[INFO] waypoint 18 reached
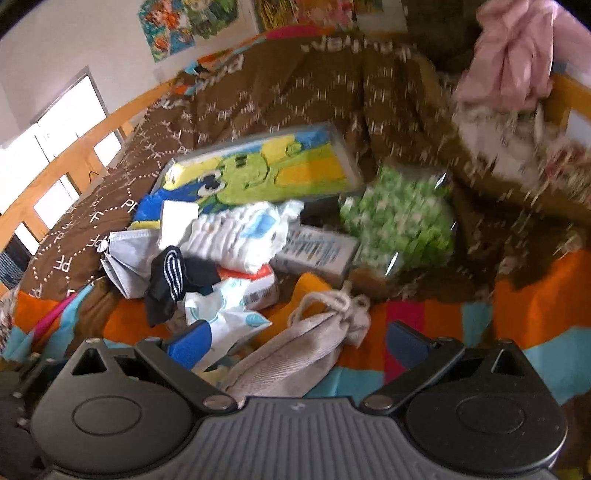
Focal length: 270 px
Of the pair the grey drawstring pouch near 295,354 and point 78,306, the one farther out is point 78,306.
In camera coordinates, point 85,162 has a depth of 555 mm.
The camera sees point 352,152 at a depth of 431 mm.
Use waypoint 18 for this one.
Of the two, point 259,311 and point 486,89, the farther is point 486,89.
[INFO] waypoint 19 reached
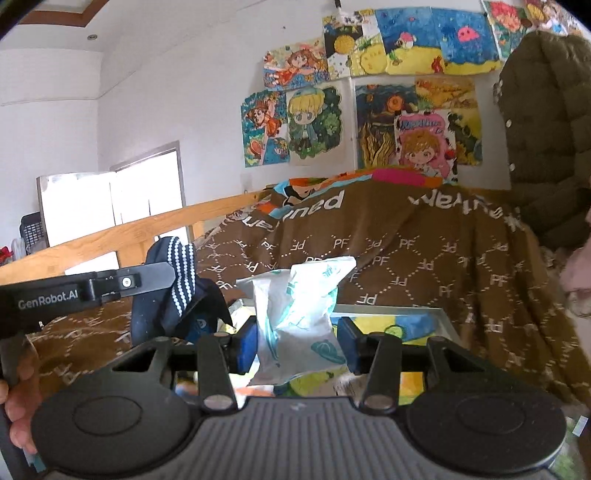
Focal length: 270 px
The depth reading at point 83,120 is 1635 mm.
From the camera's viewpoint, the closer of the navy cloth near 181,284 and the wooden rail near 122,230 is the navy cloth.
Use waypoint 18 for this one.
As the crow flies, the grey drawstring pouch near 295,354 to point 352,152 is 362 mm.
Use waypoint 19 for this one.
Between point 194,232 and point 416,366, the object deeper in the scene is point 194,232.
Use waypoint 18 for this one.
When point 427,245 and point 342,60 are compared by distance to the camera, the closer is point 427,245.
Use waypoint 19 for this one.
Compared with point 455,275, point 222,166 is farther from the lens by 882 mm.
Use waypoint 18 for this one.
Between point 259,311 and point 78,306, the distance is 276 mm.
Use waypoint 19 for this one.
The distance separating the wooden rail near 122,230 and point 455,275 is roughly 731 mm.
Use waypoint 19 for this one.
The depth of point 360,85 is 970 mm.
